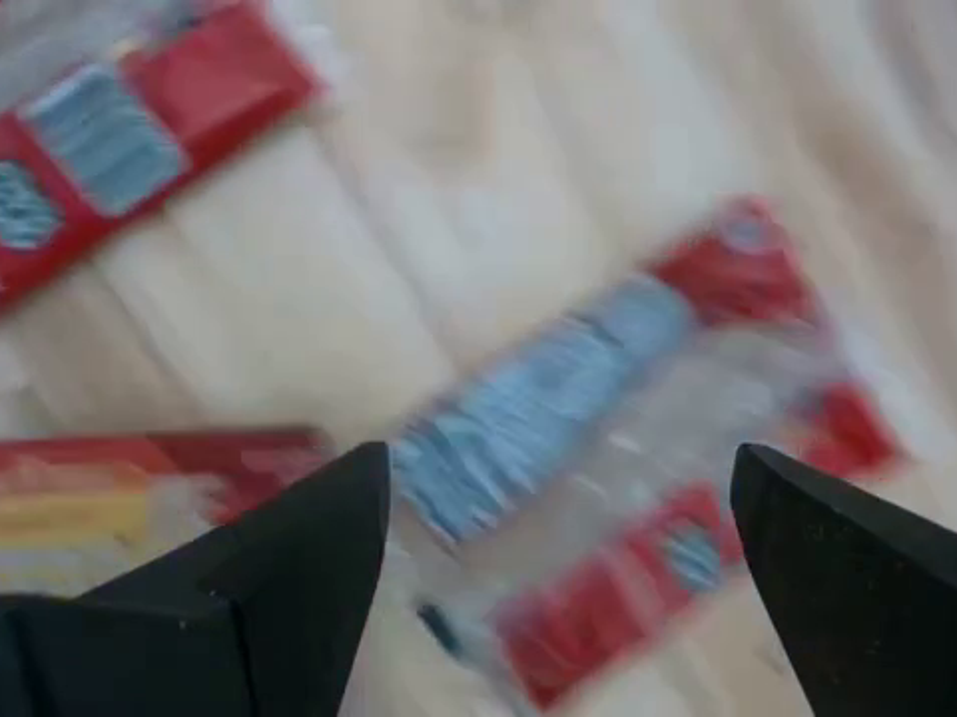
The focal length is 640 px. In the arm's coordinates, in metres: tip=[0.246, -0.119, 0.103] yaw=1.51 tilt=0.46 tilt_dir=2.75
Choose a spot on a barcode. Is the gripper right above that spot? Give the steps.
Barcode: at (108, 142)
Where the gripper would land: (488, 444)
Gap right in the picture ≈ -0.116 m
Gap up in the picture ≈ 0.090 m
Picture right, in the arm's axes = (cos(yaw), sin(yaw)) = (cos(1.51), sin(1.51)) = (0.061, 0.998)
Picture up, in the arm's axes = (-sin(yaw), cos(yaw)) = (-0.998, 0.061)
Move = gap right · picture right + gap up · picture up = -0.116 · (0.061, 0.998) + 0.090 · (-0.998, 0.061) = (-0.097, -0.110) m
Goal = tip + move = (0.246, -0.119) + (-0.097, -0.110) = (0.149, -0.229) m
Distance to move = √((-0.097)² + (-0.110)²) = 0.147 m
Lined up (within 0.02 m)? 0.147 ≥ 0.02, so no
